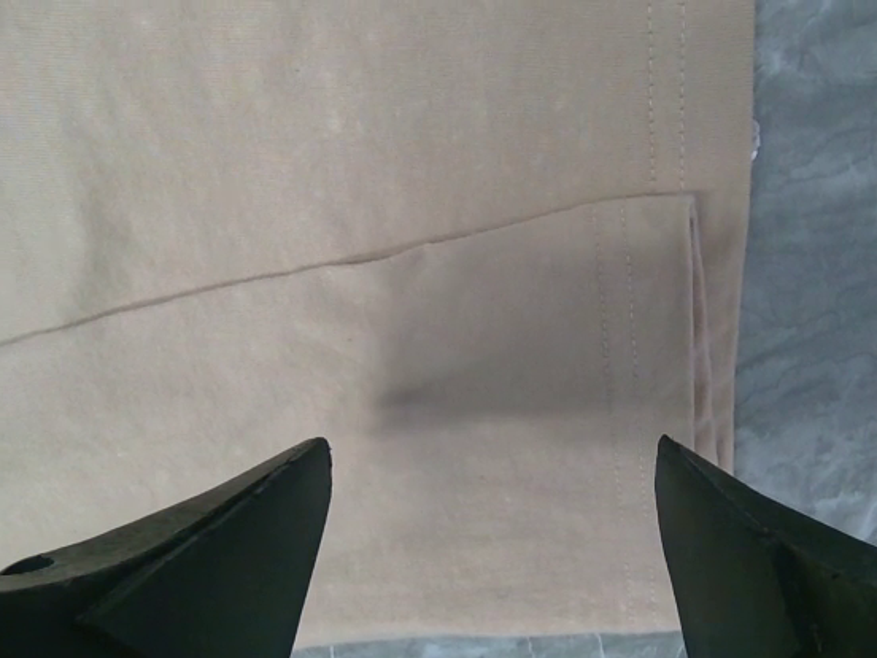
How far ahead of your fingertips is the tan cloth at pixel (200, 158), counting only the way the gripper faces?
0.052 m
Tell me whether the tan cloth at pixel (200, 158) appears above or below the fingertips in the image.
above
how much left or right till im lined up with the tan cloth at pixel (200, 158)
0.068 m to the left
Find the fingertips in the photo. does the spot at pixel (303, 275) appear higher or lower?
higher
